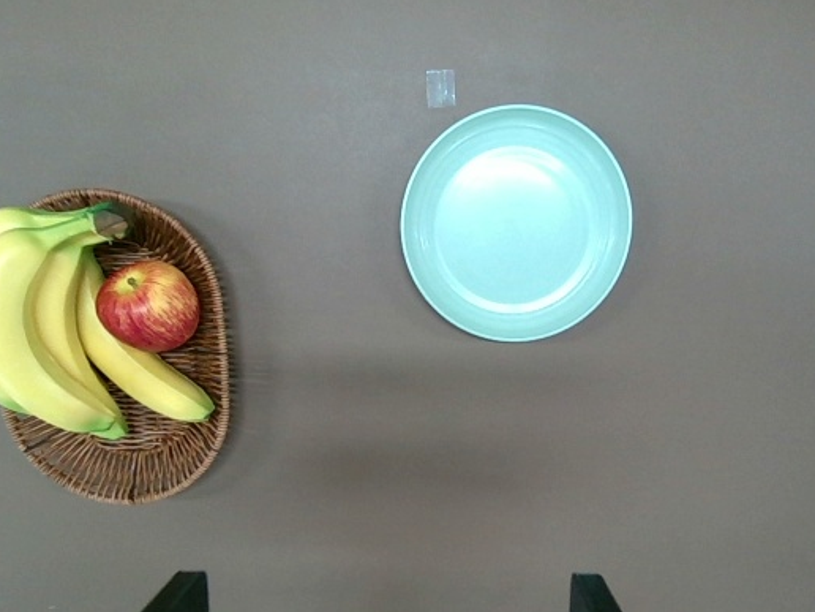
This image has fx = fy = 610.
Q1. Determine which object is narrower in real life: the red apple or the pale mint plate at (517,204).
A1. red apple

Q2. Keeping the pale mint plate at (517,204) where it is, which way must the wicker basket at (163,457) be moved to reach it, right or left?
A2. right

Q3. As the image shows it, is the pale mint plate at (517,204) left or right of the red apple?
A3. right

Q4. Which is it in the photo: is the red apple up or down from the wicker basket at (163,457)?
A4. up

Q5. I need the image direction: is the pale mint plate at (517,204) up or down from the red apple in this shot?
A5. up

